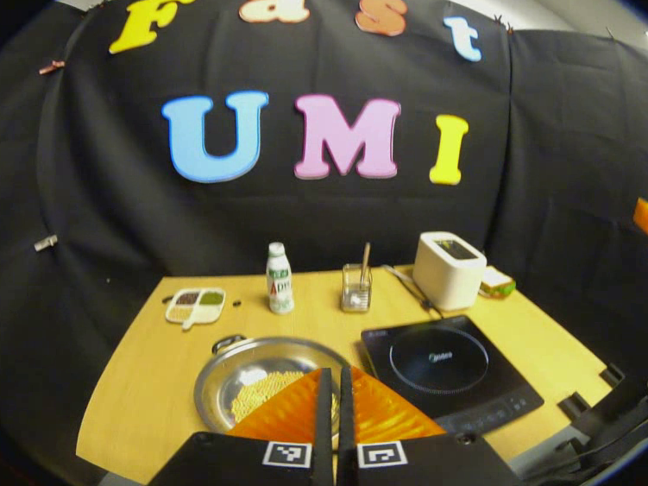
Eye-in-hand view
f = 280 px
The camera sees the shallow round steel pot near x=257, y=369 at a depth of 45.8 cm.
Relative to the camera, point x=499, y=207 is deeper than point x=242, y=191 by 21.9 cm.
The estimated distance from point x=499, y=207 to the flat black induction cooktop near x=449, y=367 is 96.0 cm.
The direct distance between the shallow round steel pot near x=257, y=369 and the wooden table near x=142, y=393 works out to 26.8 cm.
Going straight from point x=168, y=384 to point x=487, y=296 covers 87.2 cm.
